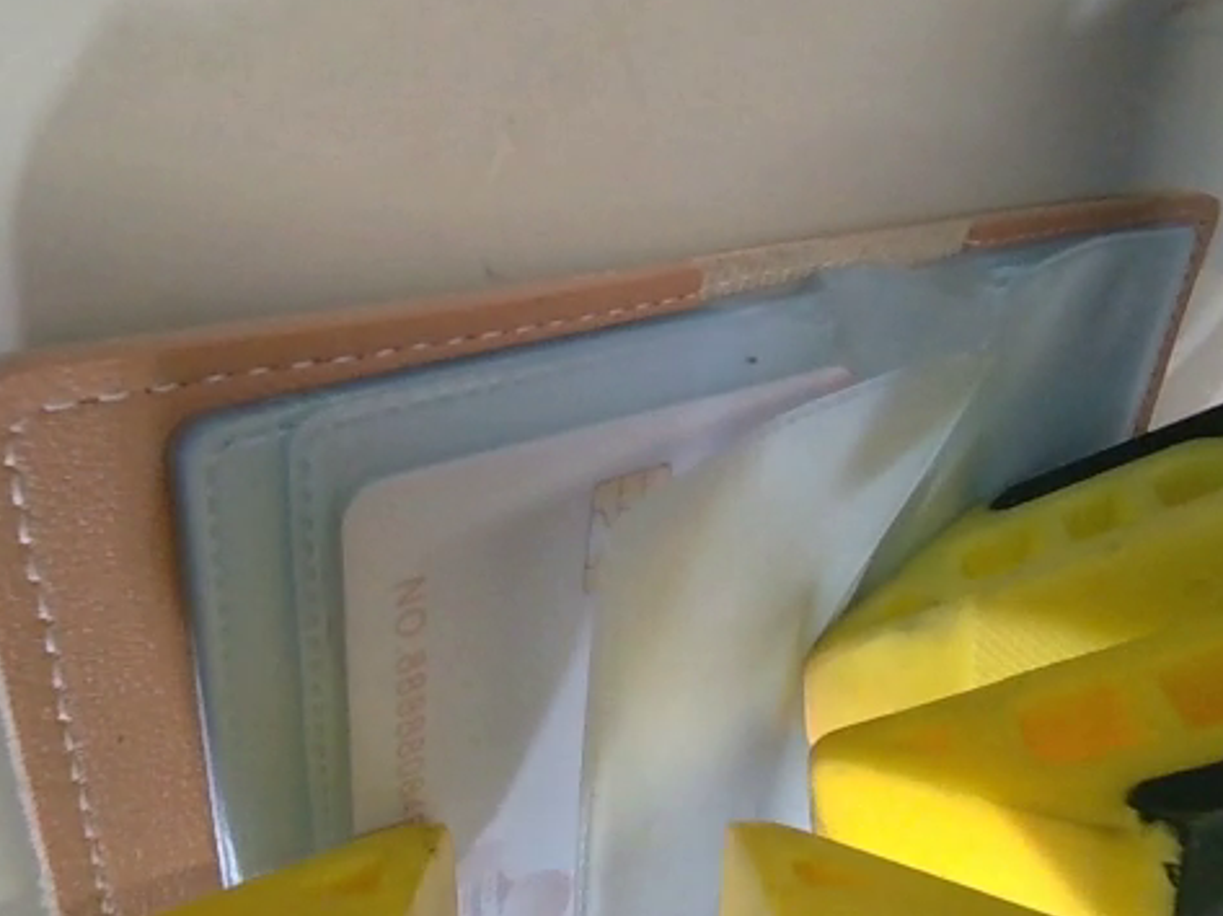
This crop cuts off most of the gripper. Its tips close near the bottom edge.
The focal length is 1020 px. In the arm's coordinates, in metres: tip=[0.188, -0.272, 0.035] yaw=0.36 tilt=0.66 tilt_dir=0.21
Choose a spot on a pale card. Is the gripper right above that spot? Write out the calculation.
Pale card: at (479, 627)
Going straight down, the gripper lands at: (514, 797)
Offset right in the picture ~ -0.002 m
Offset up in the picture ~ 0.023 m
Picture right, in the arm's axes = (cos(yaw), sin(yaw)) = (cos(0.36), sin(0.36)) = (0.936, 0.352)
Picture up, in the arm's axes = (-sin(yaw), cos(yaw)) = (-0.352, 0.936)
Move = offset right * picture right + offset up * picture up = -0.002 * (0.936, 0.352) + 0.023 * (-0.352, 0.936) = (-0.010, 0.021) m
Target = tip + move = (0.188, -0.272) + (-0.010, 0.021) = (0.178, -0.251) m
Length of the move = sqrt((-0.010)**2 + 0.021**2) = 0.023 m
Lined up (within 0.02 m)? 0.023 >= 0.02, so no
